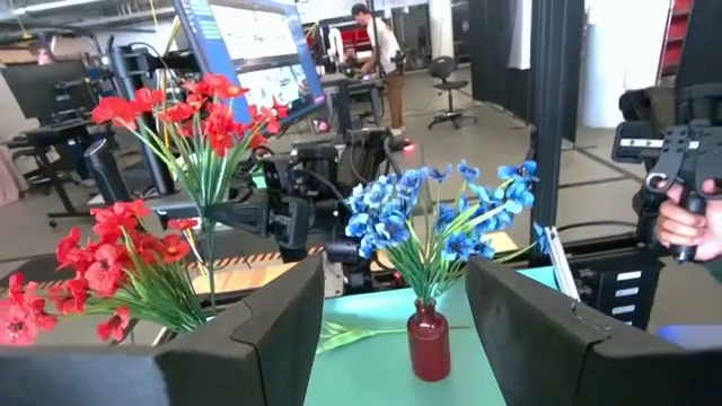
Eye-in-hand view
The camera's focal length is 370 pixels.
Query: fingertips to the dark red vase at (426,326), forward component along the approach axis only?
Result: The forward offset of the dark red vase at (426,326) from the gripper's fingertips along the gripper's axis is 0.319m.
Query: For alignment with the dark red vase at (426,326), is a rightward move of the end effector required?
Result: yes
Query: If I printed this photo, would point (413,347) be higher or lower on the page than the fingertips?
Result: Point (413,347) is lower in the photo.
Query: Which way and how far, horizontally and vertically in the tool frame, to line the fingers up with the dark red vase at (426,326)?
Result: To center the dark red vase at (426,326) on the tool axis, the gripper moves 0.075m right and 0.271m down.
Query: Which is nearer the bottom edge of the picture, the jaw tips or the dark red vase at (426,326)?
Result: The dark red vase at (426,326) is closer to the bottom edge than the jaw tips.
